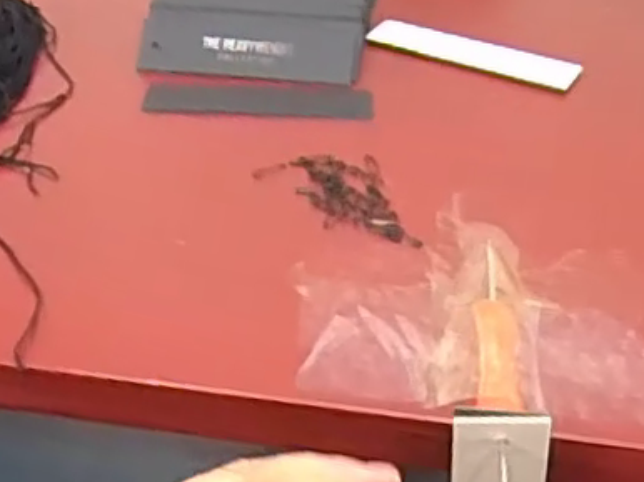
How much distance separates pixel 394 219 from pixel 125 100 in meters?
0.17

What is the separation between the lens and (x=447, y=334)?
1.272 ft

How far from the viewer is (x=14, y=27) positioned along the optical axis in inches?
22.36

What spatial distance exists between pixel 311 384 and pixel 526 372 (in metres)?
0.08

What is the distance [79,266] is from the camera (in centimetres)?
41.2

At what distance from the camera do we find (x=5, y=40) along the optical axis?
551mm

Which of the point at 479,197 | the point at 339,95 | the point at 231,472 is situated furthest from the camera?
the point at 339,95

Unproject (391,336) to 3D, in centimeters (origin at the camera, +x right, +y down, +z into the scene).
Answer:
(2.7, 3.7, 38.6)

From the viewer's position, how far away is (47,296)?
395 mm

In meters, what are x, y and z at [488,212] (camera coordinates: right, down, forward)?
(0.077, -0.013, 0.459)

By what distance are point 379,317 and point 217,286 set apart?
0.07 metres

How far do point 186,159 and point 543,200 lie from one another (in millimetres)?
175

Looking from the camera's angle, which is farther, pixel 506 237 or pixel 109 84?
pixel 109 84

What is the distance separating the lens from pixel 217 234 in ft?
1.44

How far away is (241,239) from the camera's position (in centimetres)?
43.6

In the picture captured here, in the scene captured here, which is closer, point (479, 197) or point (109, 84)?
point (479, 197)

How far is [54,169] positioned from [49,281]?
3.56 inches

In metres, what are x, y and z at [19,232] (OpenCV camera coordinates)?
(-0.135, -0.004, 0.428)

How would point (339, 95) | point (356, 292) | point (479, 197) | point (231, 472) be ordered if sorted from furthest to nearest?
1. point (339, 95)
2. point (479, 197)
3. point (356, 292)
4. point (231, 472)

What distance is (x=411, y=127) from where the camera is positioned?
20.58 inches

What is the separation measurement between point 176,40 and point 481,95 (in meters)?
0.18

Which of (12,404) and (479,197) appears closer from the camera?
(12,404)

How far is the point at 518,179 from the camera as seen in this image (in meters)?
0.48
